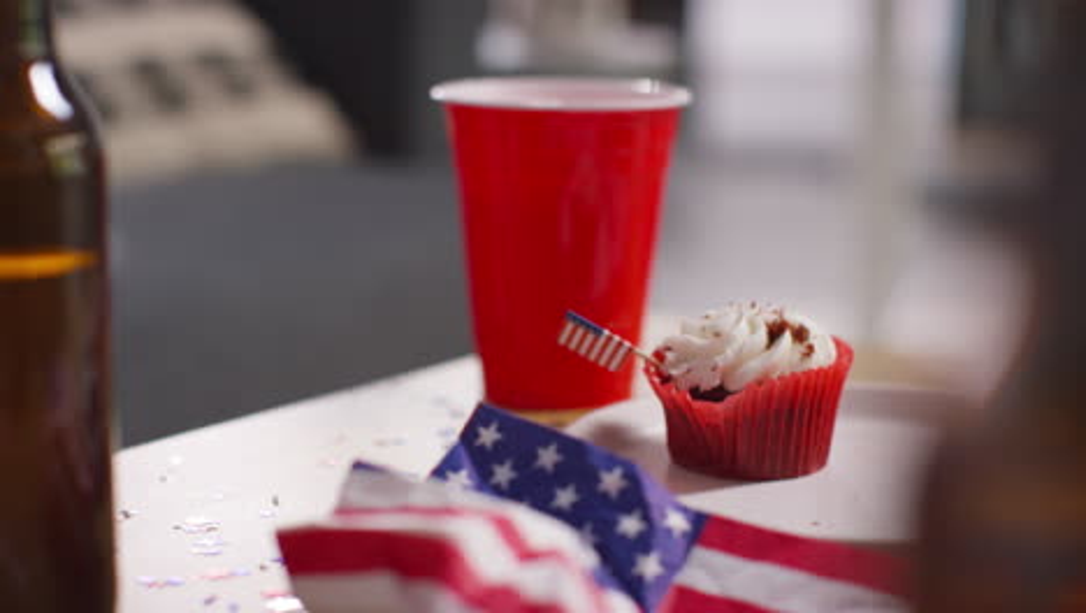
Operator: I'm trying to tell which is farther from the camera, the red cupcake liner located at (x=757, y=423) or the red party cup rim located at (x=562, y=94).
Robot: the red party cup rim
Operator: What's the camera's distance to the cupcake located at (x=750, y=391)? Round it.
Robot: 71 cm
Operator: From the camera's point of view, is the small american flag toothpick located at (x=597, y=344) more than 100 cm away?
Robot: no
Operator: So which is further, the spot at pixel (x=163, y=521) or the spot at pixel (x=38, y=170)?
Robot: the spot at pixel (x=163, y=521)
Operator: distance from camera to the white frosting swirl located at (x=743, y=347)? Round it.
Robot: 71 cm
